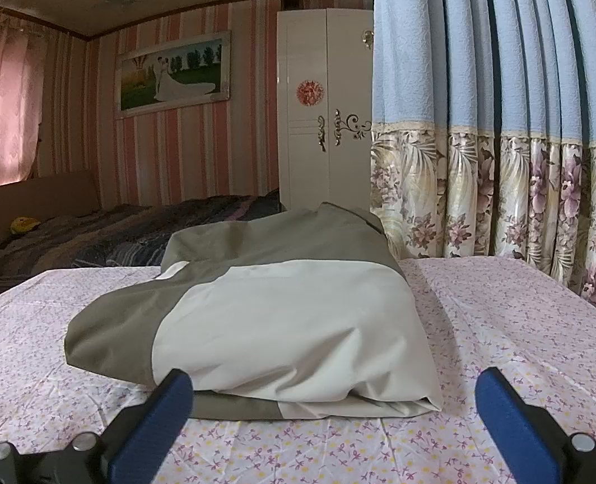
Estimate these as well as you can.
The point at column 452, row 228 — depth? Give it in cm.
It's roughly 57.6 centimetres from the lens.

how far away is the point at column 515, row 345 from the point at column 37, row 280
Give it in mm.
Just about 832 millimetres.

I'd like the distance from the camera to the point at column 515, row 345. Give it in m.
0.269 metres from the camera.

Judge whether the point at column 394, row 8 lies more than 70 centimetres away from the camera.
No.

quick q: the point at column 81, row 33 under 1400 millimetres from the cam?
No.

